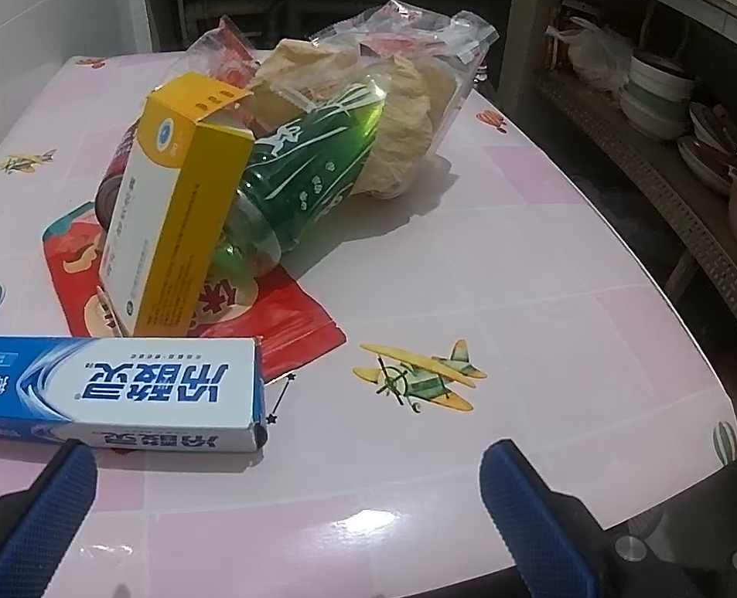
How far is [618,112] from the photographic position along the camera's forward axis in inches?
35.79

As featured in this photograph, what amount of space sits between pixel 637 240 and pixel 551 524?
130.7 centimetres

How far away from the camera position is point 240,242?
24.8 cm

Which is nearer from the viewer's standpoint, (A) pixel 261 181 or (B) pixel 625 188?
(A) pixel 261 181

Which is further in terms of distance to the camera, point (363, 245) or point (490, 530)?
point (363, 245)

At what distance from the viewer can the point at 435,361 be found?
26.0 cm

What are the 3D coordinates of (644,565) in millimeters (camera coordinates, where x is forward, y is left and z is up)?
(62, -49, -43)

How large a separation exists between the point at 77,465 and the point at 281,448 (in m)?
0.136

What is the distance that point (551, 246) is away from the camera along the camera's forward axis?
1.137 feet

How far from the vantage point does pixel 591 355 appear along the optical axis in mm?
277

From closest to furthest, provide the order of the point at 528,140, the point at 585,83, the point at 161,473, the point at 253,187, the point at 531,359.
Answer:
the point at 161,473 → the point at 253,187 → the point at 531,359 → the point at 528,140 → the point at 585,83

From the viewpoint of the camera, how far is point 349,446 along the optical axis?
0.220 metres

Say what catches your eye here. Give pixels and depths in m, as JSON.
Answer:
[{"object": "red wrapper", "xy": [283, 323], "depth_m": 0.265}, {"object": "blue toothpaste box", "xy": [86, 389], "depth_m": 0.180}, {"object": "yellow carton", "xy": [179, 207], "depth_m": 0.198}, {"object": "green bottle", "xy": [310, 180], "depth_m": 0.264}, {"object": "pink tabletop", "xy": [554, 276], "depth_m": 0.323}]

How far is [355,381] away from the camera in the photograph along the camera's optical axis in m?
0.246

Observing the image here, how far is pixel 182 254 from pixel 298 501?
127mm

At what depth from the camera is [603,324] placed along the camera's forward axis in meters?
0.296

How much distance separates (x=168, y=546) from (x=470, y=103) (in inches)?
20.73

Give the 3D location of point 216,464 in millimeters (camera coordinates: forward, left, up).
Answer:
(203, 69, -77)
